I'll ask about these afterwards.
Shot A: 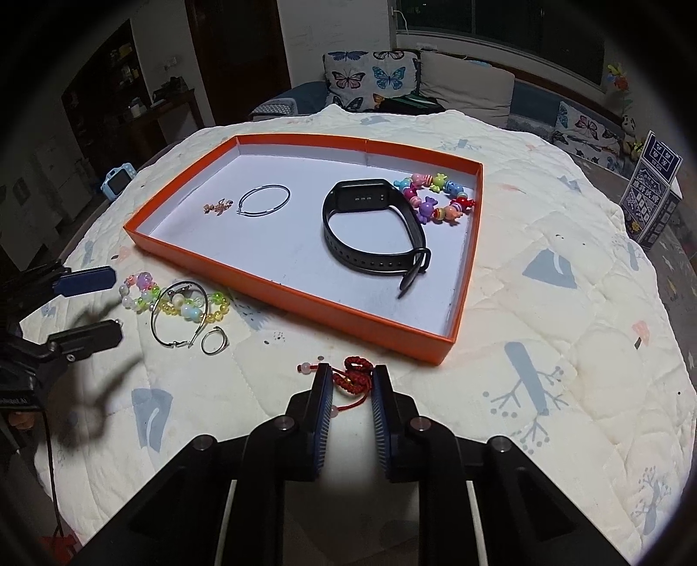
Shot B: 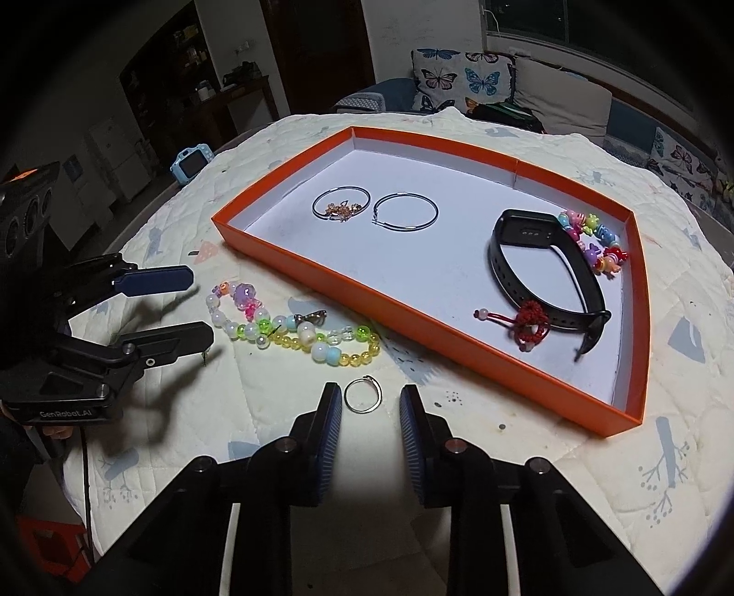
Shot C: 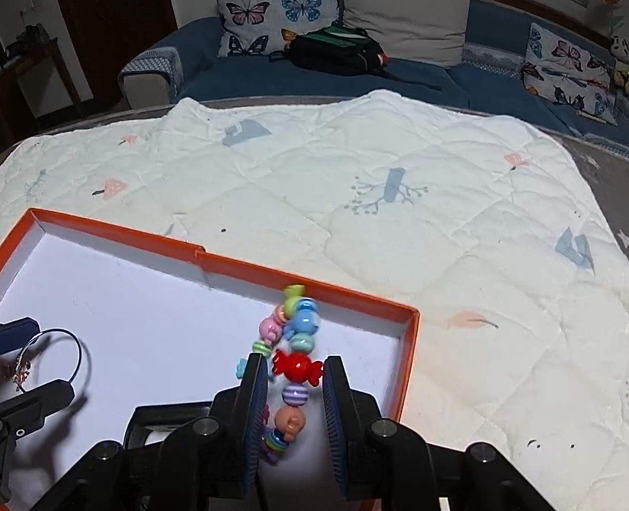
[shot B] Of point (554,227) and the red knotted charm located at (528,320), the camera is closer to the red knotted charm located at (528,320).
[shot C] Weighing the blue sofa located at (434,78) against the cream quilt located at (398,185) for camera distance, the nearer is the cream quilt.
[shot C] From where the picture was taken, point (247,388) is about 91 mm away.
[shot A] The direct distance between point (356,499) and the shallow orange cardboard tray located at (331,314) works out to 89 mm.
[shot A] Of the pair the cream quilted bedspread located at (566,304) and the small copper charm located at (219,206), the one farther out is the small copper charm.
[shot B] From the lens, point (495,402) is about 118 mm away.
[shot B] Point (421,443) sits 82 mm from the camera.
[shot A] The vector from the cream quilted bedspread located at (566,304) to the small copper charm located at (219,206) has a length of 305 mm.
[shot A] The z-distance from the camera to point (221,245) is 196 mm.
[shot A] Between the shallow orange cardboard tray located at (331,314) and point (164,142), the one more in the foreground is the shallow orange cardboard tray located at (331,314).
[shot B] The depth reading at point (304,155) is 237 mm.
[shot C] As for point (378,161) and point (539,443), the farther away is point (378,161).
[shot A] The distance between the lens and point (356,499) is 94 mm.
